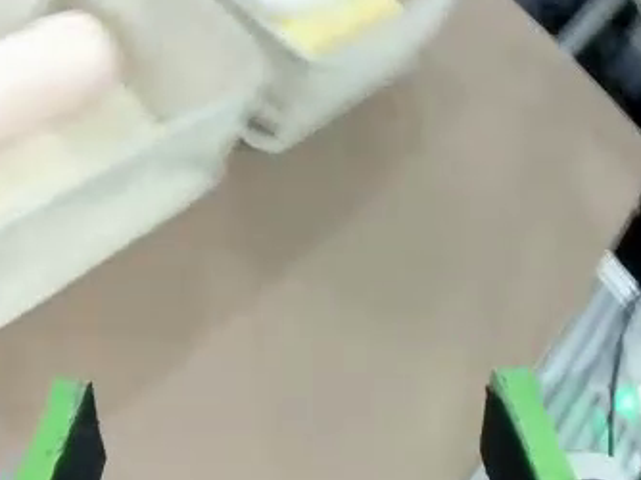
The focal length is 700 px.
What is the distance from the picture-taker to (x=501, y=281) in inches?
26.22

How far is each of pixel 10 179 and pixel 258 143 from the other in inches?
8.64

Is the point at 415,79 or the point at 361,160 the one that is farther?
the point at 415,79

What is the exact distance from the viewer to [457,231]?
672 millimetres

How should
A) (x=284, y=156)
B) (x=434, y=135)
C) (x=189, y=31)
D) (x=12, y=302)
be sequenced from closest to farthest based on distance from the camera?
(x=12, y=302) → (x=189, y=31) → (x=284, y=156) → (x=434, y=135)

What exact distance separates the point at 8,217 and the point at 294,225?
283 mm

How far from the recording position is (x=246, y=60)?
0.492 m

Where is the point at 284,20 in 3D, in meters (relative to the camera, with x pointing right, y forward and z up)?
(-0.031, 0.612, 0.200)

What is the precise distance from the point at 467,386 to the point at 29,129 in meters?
0.418

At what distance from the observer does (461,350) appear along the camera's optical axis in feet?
1.976

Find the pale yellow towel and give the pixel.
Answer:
[342,20]

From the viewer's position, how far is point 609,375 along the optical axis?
2.886ft

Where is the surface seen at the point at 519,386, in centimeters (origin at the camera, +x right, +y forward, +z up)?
(3.9, 13.0, -2.9)

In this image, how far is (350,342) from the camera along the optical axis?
55.5 centimetres

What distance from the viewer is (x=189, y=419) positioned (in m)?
0.469

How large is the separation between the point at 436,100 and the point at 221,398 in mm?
429

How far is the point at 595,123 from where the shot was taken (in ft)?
2.948
